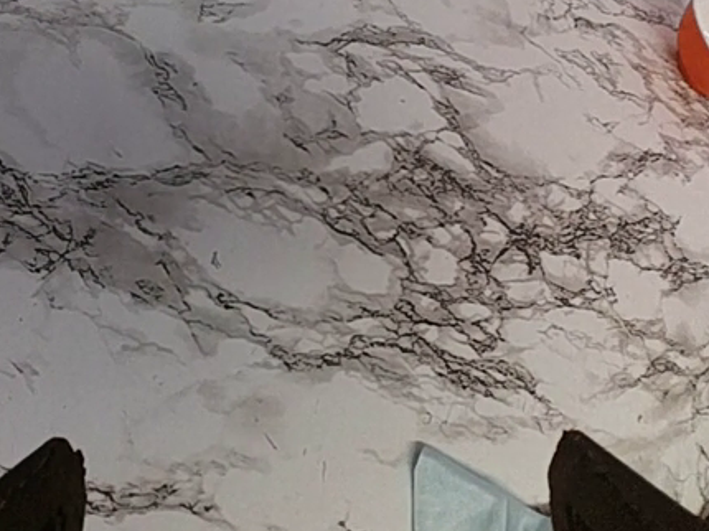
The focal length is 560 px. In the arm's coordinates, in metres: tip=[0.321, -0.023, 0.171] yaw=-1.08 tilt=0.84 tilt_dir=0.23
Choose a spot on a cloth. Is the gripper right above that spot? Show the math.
Cloth: at (470, 526)
Spot straight below the gripper: (222, 424)
Offset right in the image ~ 0.130 m
Offset up in the image ~ -0.065 m
Image right, in the arm's axes = (cos(yaw), sin(yaw)) = (cos(-1.08), sin(-1.08)) = (0.471, -0.882)
Image up, in the arm's axes = (-sin(yaw), cos(yaw)) = (0.882, 0.471)
Move = offset right * image right + offset up * image up = 0.130 * (0.471, -0.882) + (-0.065) * (0.882, 0.471) = (0.004, -0.145) m
Goal = tip + move = (0.321, -0.023) + (0.004, -0.145) = (0.325, -0.168) m
Distance to move = sqrt(0.004**2 + (-0.145)**2) = 0.145 m
Lined up (within 0.02 m)? 0.145 >= 0.02, so no
